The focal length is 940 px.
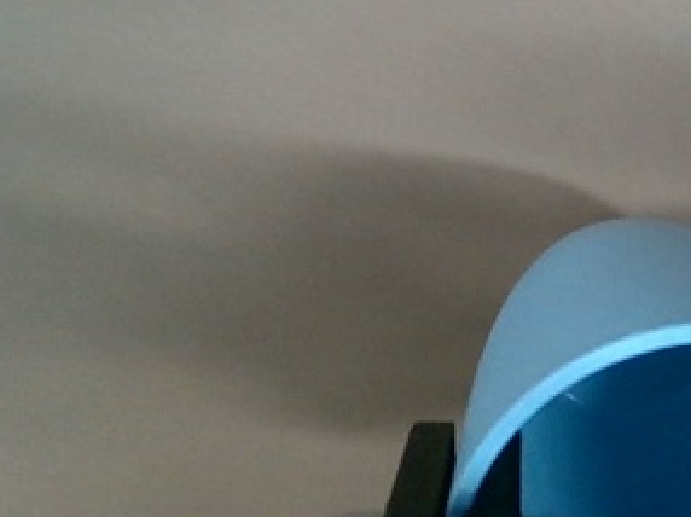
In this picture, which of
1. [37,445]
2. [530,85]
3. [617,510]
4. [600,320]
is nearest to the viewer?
[600,320]

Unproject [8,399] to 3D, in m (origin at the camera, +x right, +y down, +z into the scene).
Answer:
(-0.085, 0.036, 0.267)

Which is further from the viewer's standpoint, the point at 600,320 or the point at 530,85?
the point at 530,85

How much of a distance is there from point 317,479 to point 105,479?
56 mm

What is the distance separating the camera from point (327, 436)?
264 mm

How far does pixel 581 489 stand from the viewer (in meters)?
0.21

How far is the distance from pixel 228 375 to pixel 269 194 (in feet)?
0.17

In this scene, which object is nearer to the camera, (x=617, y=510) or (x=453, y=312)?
(x=617, y=510)

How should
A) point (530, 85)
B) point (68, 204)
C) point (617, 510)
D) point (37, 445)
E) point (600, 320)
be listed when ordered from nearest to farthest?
point (600, 320)
point (617, 510)
point (530, 85)
point (68, 204)
point (37, 445)

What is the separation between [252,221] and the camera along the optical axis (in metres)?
0.24

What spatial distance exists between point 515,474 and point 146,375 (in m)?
0.14

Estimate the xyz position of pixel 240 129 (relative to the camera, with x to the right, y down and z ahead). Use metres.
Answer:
(-0.025, -0.032, 0.235)

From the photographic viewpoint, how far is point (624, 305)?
0.14 m

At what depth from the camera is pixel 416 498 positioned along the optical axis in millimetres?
139

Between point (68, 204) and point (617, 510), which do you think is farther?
point (68, 204)

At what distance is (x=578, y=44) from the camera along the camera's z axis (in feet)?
0.72

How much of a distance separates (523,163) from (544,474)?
75 millimetres

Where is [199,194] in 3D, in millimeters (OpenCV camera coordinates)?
(-35, -16, 242)

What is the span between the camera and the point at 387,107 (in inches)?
9.01

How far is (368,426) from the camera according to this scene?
26.2cm

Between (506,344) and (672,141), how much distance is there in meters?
0.09

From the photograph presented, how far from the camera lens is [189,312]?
254 mm

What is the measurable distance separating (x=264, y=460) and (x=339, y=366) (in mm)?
35
